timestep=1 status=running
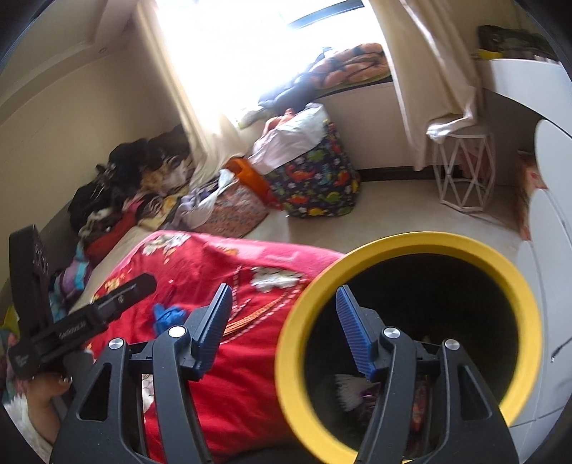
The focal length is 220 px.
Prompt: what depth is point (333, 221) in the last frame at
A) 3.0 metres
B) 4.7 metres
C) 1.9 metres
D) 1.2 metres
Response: D) 1.2 metres

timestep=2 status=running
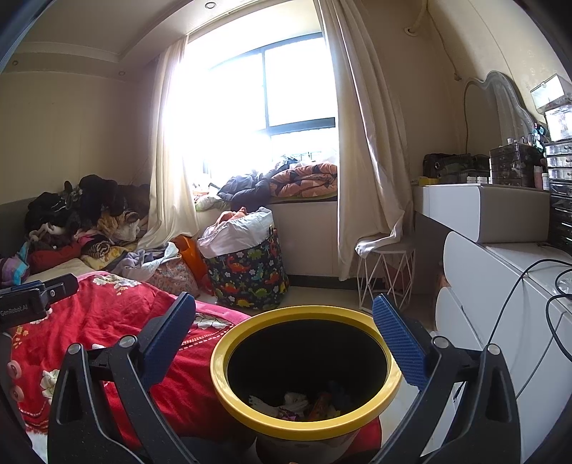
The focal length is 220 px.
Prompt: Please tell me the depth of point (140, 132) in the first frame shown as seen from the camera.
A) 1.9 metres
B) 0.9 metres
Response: A) 1.9 metres

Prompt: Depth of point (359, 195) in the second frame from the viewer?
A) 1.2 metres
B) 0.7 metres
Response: A) 1.2 metres

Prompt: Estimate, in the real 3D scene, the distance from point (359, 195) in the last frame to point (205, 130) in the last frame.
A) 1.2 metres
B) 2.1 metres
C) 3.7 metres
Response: B) 2.1 metres

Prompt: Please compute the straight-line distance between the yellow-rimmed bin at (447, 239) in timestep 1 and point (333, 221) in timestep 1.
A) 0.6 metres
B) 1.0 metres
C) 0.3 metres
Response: B) 1.0 metres

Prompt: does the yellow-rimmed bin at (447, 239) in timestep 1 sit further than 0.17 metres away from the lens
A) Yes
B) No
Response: A) Yes

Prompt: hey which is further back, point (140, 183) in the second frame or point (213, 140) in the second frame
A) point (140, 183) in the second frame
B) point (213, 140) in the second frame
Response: B) point (213, 140) in the second frame

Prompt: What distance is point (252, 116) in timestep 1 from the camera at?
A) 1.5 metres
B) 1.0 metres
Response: A) 1.5 metres

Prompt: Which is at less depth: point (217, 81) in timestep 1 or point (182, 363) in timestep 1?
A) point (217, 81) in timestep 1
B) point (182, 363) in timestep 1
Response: B) point (182, 363) in timestep 1

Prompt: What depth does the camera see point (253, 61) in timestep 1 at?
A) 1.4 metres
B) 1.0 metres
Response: A) 1.4 metres

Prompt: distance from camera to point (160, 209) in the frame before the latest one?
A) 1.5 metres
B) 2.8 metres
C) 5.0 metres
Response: A) 1.5 metres

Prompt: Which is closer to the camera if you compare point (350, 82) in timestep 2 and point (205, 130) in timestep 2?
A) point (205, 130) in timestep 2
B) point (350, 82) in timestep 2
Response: B) point (350, 82) in timestep 2

